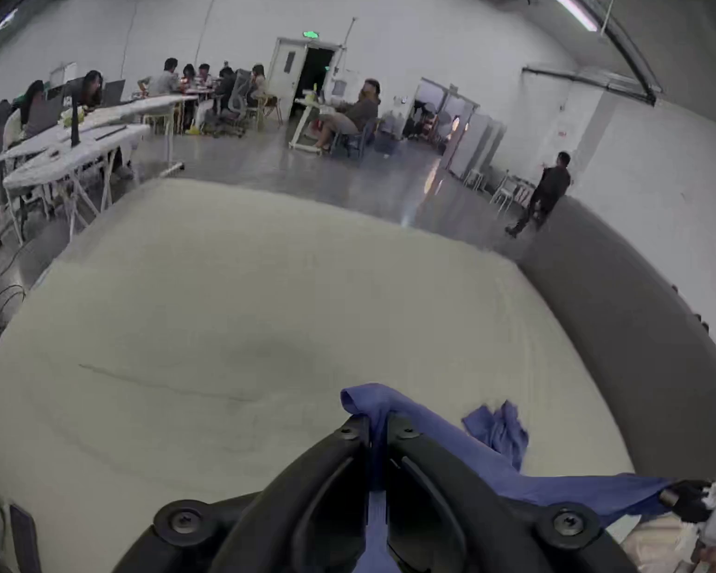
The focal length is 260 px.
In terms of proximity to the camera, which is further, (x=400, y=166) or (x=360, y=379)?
(x=400, y=166)

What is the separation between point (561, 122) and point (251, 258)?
8.764m

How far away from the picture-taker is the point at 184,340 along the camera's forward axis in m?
0.469

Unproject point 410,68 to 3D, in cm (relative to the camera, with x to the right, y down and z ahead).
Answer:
(112.4, -518.4, 480.4)

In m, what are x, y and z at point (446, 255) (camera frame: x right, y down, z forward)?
(0.392, -0.139, 1.124)

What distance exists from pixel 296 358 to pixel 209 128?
14.753 feet

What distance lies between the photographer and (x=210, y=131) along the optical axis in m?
3.382

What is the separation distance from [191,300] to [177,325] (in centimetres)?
7.9

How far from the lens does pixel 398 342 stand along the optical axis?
0.645 m

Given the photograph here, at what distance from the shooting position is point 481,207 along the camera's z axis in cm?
473.6

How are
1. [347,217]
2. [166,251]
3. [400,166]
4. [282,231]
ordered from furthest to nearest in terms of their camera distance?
[400,166], [347,217], [282,231], [166,251]

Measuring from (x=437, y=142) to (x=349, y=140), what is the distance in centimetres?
406.4

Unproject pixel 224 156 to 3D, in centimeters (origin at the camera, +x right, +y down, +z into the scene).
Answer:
(-166.9, -162.6, 279.1)

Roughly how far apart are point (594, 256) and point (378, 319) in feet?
3.370

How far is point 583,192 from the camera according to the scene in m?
5.046

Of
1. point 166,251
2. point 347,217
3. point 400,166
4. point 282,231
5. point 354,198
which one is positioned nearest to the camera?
point 166,251

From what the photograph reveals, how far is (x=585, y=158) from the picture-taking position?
481.0cm

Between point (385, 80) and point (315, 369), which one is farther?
point (385, 80)

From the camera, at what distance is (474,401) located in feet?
1.839

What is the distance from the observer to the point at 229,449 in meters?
0.348

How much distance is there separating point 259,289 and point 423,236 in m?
0.821

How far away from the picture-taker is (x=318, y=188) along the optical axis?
2.696 metres
